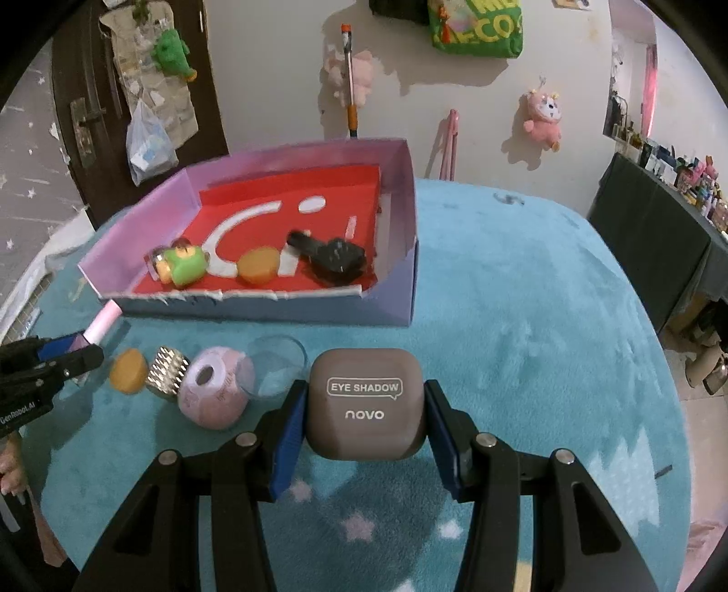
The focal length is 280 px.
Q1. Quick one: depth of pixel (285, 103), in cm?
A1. 92.3 centimeters

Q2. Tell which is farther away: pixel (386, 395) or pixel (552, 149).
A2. pixel (552, 149)

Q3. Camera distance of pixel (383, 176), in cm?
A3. 30.7 centimeters

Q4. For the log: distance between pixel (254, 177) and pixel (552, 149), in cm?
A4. 111.2 centimeters

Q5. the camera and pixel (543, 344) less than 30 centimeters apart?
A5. yes

